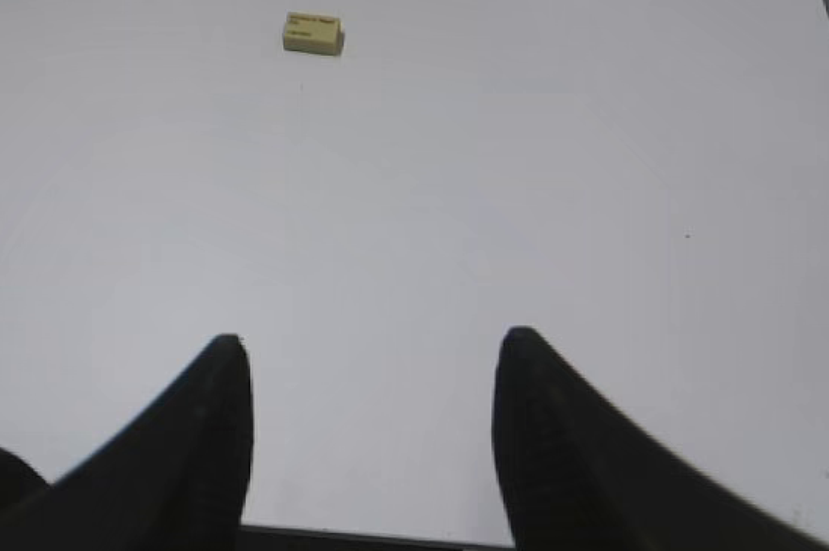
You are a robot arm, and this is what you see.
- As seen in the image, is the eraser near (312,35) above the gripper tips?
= yes
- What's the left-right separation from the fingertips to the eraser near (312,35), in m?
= left by 0.031
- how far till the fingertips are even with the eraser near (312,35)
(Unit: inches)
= 13.6
